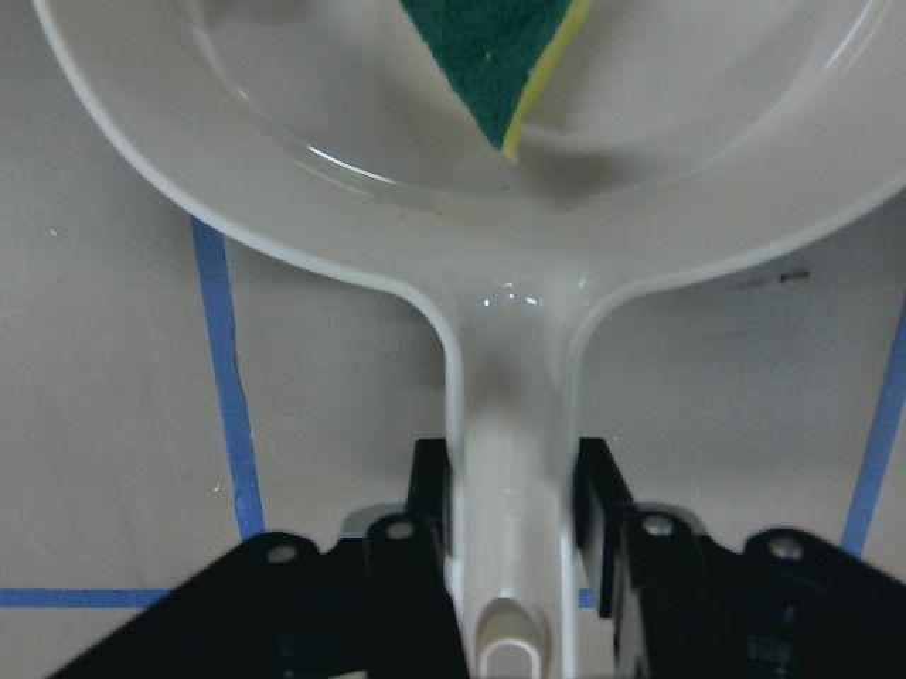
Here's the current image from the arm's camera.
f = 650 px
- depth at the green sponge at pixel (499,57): 164 mm
